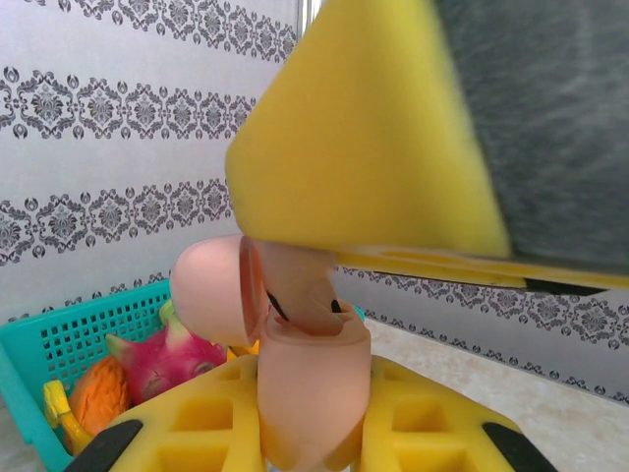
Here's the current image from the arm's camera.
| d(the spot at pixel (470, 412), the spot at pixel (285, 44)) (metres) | 0.75 |
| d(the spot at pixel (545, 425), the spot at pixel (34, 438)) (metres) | 0.52 |
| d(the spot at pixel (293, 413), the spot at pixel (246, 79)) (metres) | 0.67 |
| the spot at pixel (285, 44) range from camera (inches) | 28 |
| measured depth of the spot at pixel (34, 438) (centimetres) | 27 |
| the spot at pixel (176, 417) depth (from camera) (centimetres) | 7 |
